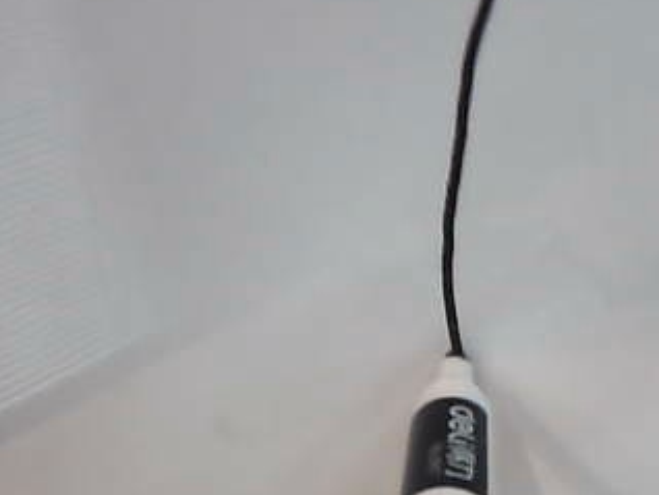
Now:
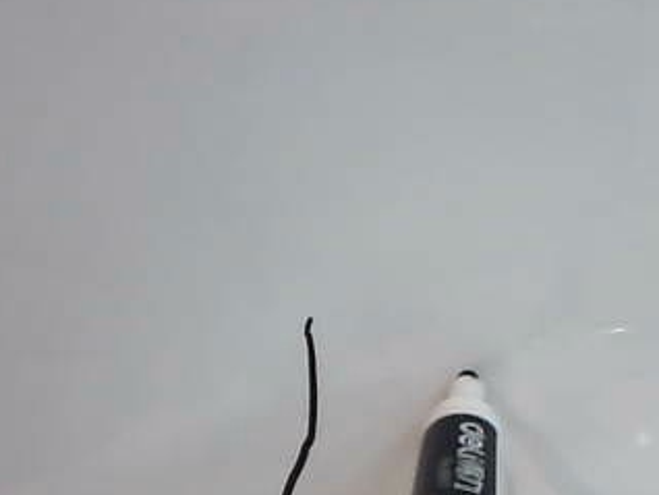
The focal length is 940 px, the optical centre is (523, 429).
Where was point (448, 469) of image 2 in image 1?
moved
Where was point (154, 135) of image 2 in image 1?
out of view
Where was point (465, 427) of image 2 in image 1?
moved
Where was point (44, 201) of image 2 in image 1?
out of view
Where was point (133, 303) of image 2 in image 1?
out of view
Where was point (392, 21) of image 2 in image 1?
out of view
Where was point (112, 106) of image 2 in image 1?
out of view
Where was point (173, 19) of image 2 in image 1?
out of view
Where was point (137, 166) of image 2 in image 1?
out of view
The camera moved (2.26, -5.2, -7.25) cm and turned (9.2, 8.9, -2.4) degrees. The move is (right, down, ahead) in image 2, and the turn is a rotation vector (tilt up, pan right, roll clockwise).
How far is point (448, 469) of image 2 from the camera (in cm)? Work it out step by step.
Same point in image 1: it moved, so can't triangulate
Estimated depth ~ 14.5 cm
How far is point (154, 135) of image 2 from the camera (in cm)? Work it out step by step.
Same point in image 1: out of view, so can't triangulate
Estimated depth ~ 20.6 cm
